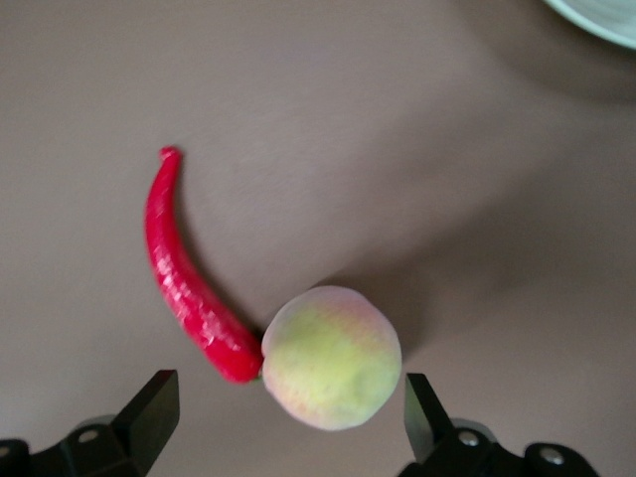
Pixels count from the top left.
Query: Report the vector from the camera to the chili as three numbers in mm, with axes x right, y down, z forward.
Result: (-70, 52, 242)
